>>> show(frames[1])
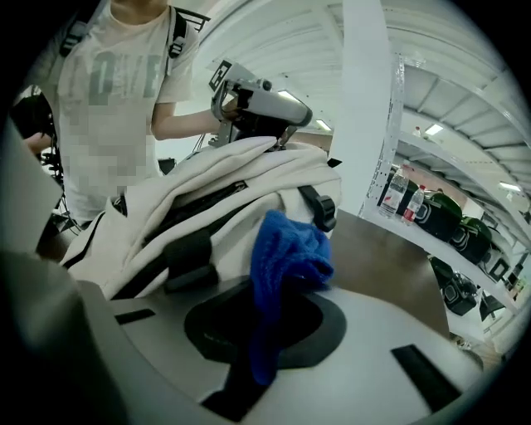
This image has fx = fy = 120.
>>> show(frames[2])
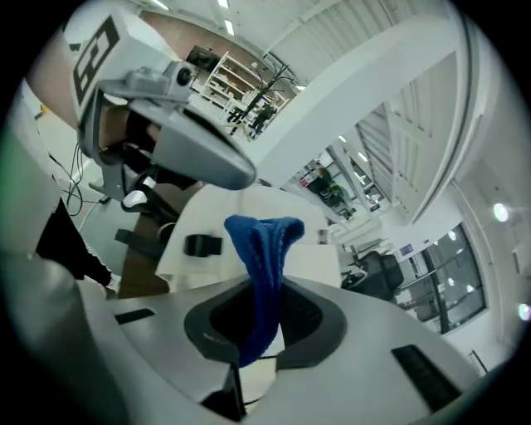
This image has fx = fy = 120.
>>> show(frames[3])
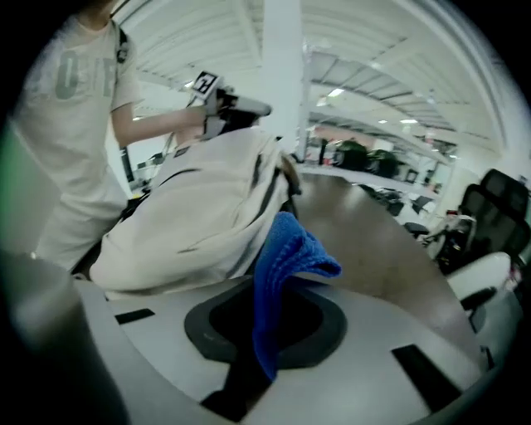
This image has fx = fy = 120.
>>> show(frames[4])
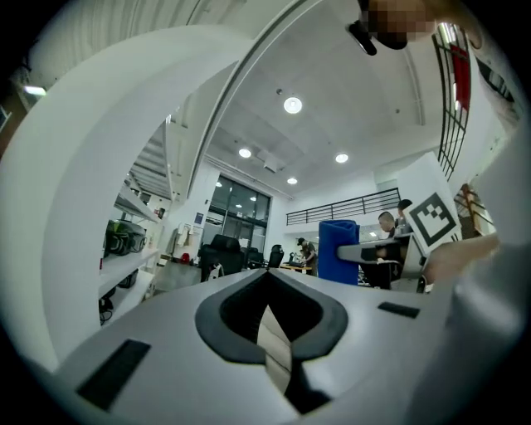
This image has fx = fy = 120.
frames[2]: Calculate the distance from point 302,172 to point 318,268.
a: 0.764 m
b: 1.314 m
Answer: a
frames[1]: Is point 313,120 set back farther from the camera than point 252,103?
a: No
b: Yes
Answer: b
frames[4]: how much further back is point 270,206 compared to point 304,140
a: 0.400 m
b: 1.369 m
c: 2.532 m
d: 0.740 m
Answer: c
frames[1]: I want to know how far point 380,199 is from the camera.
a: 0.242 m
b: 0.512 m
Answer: b
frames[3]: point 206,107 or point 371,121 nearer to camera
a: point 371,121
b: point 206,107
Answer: b
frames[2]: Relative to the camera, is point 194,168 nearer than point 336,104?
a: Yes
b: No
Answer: a
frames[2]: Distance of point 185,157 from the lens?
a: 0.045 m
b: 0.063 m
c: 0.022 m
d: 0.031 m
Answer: b
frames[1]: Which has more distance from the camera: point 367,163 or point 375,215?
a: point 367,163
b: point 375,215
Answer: b
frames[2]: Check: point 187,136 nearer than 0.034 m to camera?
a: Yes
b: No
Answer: b
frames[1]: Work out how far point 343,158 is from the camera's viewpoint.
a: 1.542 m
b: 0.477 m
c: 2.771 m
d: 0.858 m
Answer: b
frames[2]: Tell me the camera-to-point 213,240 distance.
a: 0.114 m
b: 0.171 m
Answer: b
